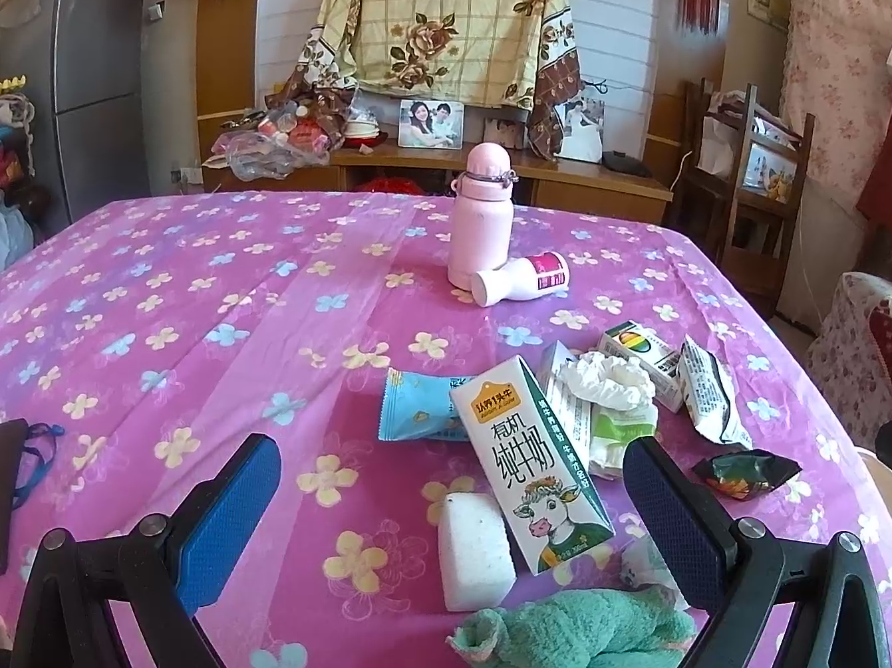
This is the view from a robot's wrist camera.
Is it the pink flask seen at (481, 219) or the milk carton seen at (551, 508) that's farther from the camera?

The pink flask

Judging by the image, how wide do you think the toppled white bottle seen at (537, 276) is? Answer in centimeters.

About 4.6 centimeters

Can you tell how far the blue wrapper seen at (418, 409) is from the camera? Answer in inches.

About 11.3 inches

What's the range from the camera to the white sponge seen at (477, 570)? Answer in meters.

About 0.171 meters

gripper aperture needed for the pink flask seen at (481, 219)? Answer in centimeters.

About 6.7 centimeters

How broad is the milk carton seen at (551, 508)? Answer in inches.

About 1.9 inches

